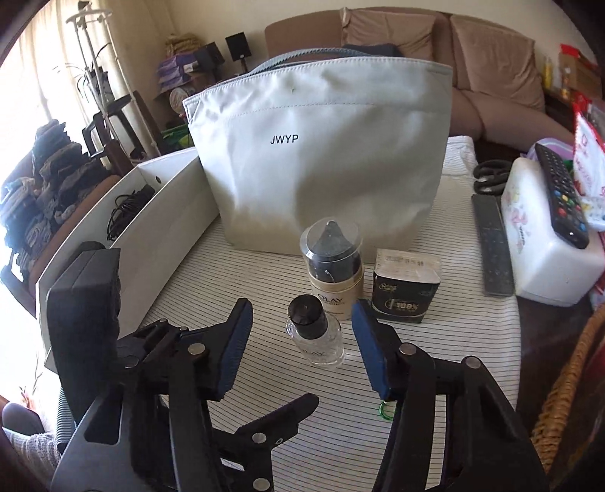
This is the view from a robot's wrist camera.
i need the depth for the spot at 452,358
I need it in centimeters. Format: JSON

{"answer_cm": 16.1}

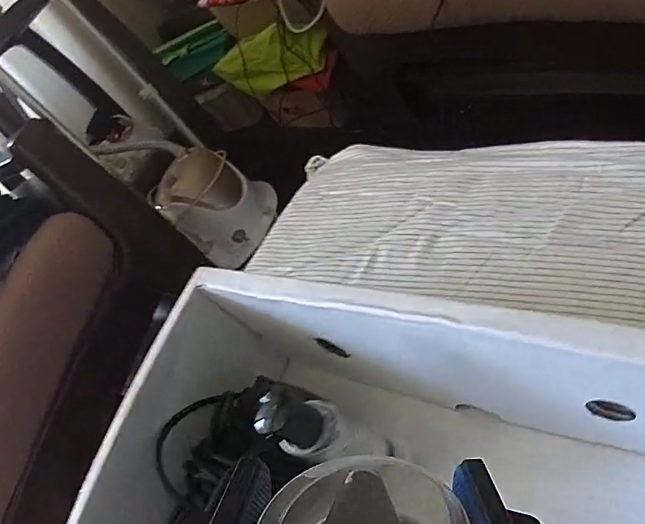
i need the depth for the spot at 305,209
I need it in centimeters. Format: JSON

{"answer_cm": 44.7}

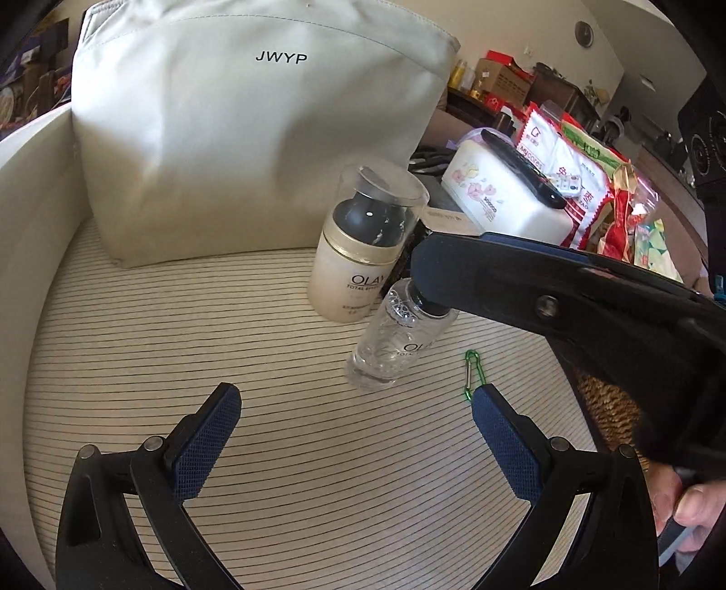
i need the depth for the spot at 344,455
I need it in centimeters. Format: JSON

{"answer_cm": 13.3}

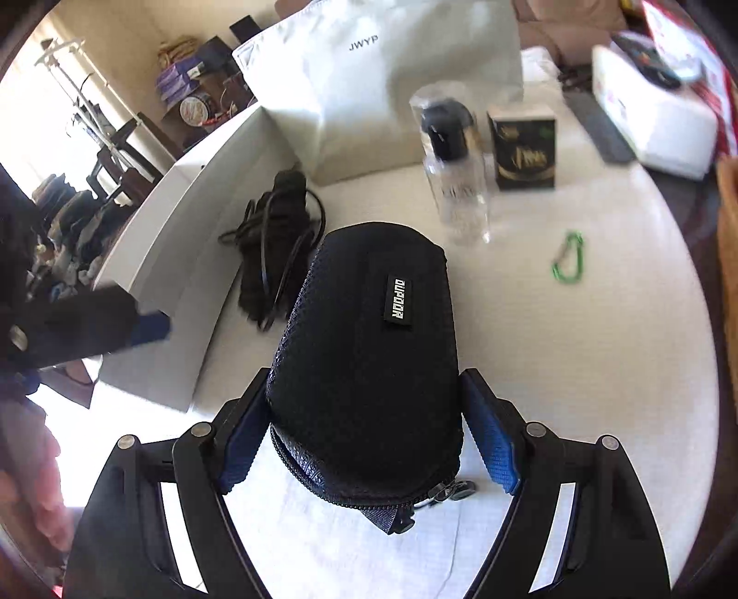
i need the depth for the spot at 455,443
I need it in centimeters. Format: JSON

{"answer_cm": 8.4}

